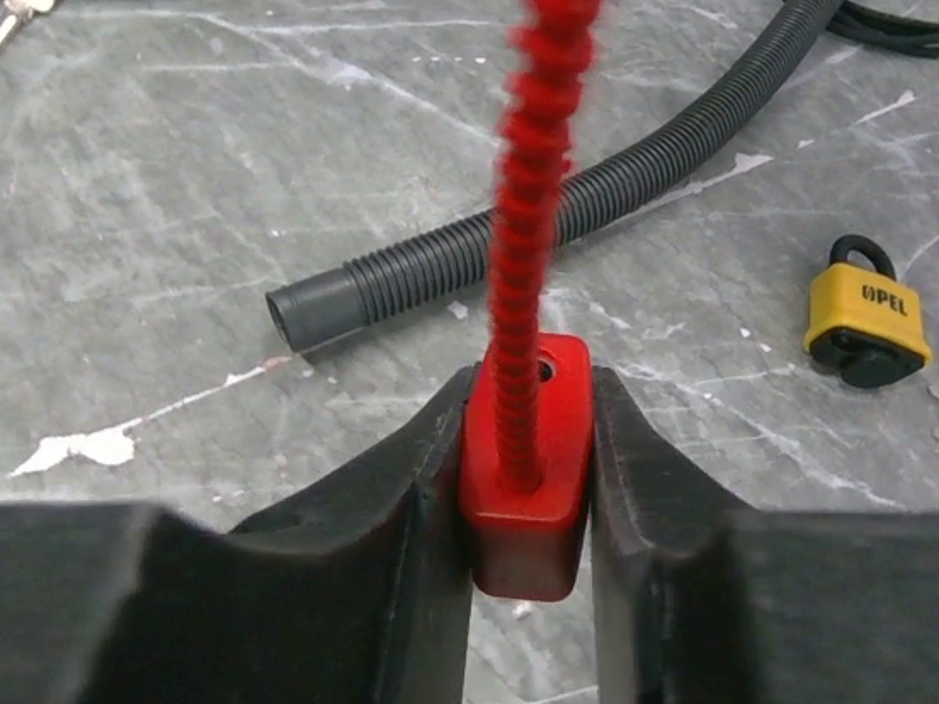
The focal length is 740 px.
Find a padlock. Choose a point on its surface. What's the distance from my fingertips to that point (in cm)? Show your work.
Where the fingertips would meet: at (535, 385), depth ≈ 14.9 cm
Padlock: at (865, 342), depth ≈ 29.5 cm
Ahead = object depth - fingertip depth = 29.5 - 14.9 = 14.6 cm
Right of the fingertips ≈ 12.6 cm
Down from the fingertips ≈ 0.1 cm
Straight-line distance = √(ahead² + right² + down²) = √(14.6² + 12.6² + 0.1²) = 19.3 cm
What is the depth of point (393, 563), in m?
0.07
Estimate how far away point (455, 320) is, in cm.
28.7
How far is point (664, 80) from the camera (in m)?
0.37
